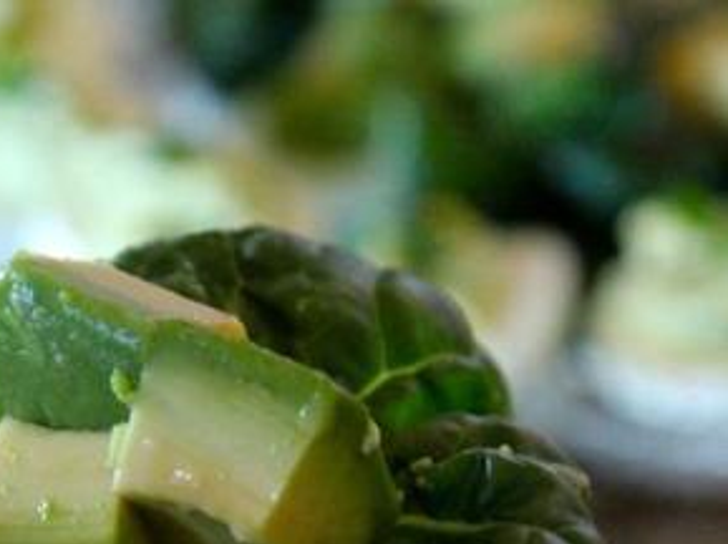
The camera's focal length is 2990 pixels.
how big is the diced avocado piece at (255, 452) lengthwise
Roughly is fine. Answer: Approximately 2 centimetres
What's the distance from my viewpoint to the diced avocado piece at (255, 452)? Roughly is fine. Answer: Approximately 24 centimetres
